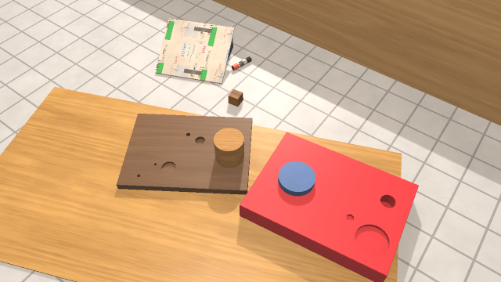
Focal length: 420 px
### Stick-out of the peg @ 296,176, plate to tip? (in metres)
0.01 metres

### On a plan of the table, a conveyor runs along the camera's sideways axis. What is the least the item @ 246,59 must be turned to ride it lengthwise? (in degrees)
40 deg

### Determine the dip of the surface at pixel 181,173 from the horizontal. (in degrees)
0 deg

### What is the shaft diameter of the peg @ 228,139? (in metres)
0.05 metres

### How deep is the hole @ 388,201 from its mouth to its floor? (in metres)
0.02 metres

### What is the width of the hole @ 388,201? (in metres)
0.02 metres

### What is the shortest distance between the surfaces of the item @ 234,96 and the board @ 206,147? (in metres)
0.04 metres

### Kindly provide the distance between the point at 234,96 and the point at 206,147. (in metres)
0.12 metres

